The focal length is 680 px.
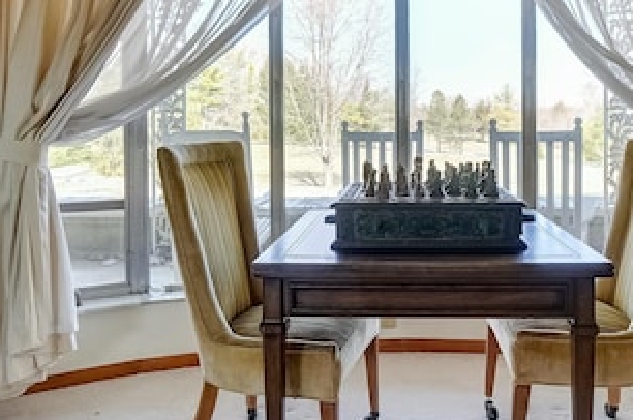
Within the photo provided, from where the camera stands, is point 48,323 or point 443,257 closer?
point 443,257

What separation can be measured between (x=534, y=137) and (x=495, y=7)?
668 mm

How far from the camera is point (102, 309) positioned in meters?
3.16

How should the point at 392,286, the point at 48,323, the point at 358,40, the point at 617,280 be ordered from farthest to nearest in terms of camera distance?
1. the point at 358,40
2. the point at 48,323
3. the point at 617,280
4. the point at 392,286

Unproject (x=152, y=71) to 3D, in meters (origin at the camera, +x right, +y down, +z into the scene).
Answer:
(-0.68, -0.59, 2.93)

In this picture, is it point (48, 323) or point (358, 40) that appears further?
point (358, 40)

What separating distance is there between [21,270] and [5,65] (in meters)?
0.76

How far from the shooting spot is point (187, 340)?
3297 mm

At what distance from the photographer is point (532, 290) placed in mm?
1708

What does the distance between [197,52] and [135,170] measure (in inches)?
25.5

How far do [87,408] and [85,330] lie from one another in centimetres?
39

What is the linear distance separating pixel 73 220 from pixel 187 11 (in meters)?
1.07

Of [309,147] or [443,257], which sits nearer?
[443,257]

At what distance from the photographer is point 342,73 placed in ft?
10.8

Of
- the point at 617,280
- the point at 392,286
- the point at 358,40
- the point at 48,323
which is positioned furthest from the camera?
the point at 358,40

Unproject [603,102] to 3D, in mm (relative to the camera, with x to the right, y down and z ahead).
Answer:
(1347, -503, 3015)

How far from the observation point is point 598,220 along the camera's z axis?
3.09 metres

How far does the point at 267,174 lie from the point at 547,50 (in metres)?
1.49

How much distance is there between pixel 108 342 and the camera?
319 cm

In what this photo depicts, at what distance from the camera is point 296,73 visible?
3314 mm

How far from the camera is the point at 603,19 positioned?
2.70 meters

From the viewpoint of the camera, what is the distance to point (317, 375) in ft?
6.41

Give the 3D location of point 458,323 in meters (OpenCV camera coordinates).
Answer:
(0.70, 0.55, 3.31)
